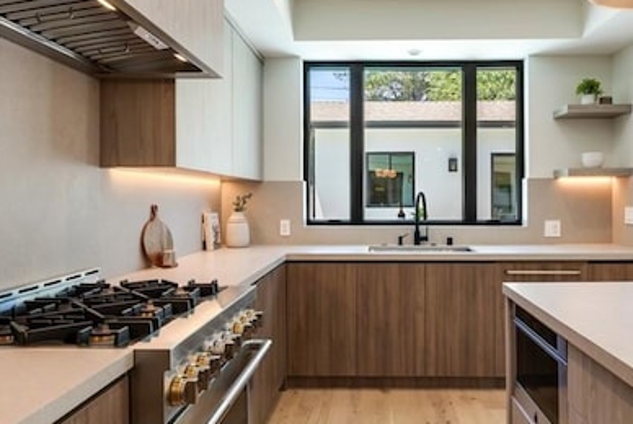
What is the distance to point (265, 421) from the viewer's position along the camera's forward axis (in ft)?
9.21

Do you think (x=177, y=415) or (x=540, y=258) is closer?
(x=177, y=415)

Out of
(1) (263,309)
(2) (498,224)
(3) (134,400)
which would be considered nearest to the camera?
(3) (134,400)

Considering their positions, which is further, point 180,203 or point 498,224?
point 498,224

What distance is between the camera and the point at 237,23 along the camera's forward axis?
3.28m

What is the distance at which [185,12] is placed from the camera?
6.12ft

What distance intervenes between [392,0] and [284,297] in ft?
6.64

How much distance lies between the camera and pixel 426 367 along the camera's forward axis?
3374mm

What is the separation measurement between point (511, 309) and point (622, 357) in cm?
99

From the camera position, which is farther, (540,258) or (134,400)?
(540,258)

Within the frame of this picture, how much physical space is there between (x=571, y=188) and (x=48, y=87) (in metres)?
3.34

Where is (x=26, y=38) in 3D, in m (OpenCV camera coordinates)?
(-0.87, -0.52, 1.76)

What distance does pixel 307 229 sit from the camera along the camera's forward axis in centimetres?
408

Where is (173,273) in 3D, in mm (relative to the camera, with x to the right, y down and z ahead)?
(-637, 277, 2553)

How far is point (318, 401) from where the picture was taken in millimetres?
3281

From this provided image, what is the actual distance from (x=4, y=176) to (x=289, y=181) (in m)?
2.47

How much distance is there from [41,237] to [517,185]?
129 inches

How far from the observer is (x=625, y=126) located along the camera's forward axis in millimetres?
3623

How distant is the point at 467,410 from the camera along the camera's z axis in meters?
3.08

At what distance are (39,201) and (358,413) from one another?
2022 millimetres

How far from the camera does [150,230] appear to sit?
2.70 m

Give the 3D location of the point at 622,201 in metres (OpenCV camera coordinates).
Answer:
(2.10, -0.07, 3.66)

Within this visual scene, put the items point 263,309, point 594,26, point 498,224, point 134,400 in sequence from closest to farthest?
point 134,400 < point 263,309 < point 594,26 < point 498,224
